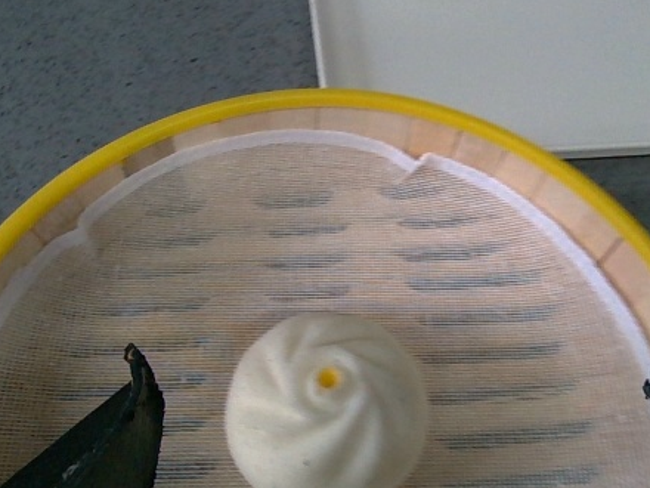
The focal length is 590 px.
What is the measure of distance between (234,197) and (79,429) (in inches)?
5.71

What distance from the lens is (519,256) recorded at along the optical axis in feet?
0.69

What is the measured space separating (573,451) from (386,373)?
0.07m

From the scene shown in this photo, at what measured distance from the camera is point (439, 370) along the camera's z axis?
19.1cm

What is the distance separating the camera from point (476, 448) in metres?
0.18

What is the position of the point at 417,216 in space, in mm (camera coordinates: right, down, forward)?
(35, -10, 222)

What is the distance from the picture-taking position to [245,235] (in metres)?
0.21

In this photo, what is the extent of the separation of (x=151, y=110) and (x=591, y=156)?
21.6 cm

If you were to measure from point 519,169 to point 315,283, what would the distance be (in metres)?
0.08

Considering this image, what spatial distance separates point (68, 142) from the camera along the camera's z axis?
0.926 feet

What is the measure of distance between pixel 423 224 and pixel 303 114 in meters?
0.06

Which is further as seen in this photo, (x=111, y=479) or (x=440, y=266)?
(x=440, y=266)

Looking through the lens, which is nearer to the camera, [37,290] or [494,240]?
[37,290]

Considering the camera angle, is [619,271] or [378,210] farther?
[378,210]

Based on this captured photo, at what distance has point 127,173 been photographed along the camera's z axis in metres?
0.20

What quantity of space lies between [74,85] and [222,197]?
0.14 metres

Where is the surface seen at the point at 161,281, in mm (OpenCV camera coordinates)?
(-55, 13, 203)

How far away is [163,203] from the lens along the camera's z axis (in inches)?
8.24

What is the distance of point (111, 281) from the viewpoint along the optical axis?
19.9 cm

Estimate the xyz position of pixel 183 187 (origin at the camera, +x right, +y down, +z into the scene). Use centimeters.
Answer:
(-5.0, -2.0, 21.2)

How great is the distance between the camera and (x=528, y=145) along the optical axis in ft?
0.66

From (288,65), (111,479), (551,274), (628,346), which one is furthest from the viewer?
(288,65)

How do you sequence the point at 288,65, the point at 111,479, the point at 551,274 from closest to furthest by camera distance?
1. the point at 111,479
2. the point at 551,274
3. the point at 288,65
